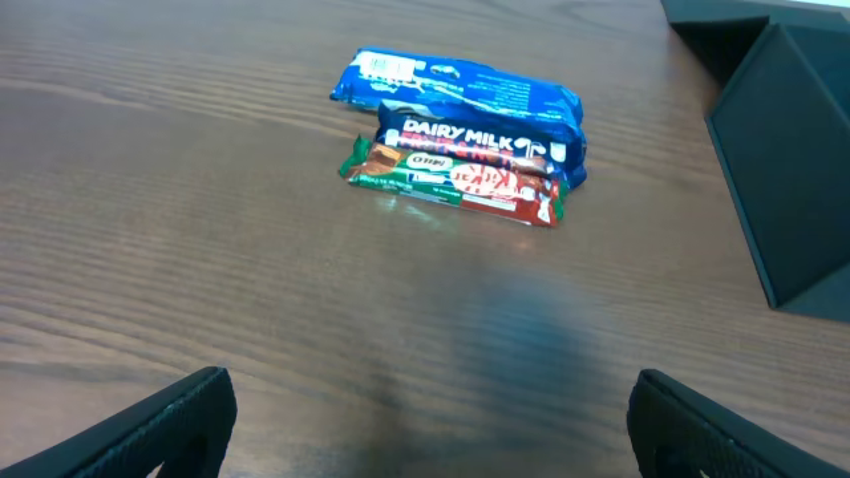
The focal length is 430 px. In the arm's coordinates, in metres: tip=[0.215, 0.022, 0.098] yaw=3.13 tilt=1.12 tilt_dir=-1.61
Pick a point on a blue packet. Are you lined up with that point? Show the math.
Blue packet: pixel (453, 88)
Spot straight below the gripper: below the image
Error right in the image ~ 0.020 m
Error up in the image ~ 0.226 m
Image right, in the arm's axes = (cos(yaw), sin(yaw)) = (cos(3.13), sin(3.13)) = (-1.000, 0.012)
Image up, in the arm's axes = (-sin(yaw), cos(yaw)) = (-0.012, -1.000)
Move = error right * image right + error up * image up = 0.020 * (-1.000, 0.012) + 0.226 * (-0.012, -1.000) = (-0.023, -0.226) m
Goal = tip + move = (0.215, 0.022) + (-0.023, -0.226) = (0.192, -0.204) m
Length of the move = sqrt((-0.023)**2 + (-0.226)**2) = 0.227 m
Lined up (within 0.02 m)? 0.227 >= 0.02, so no
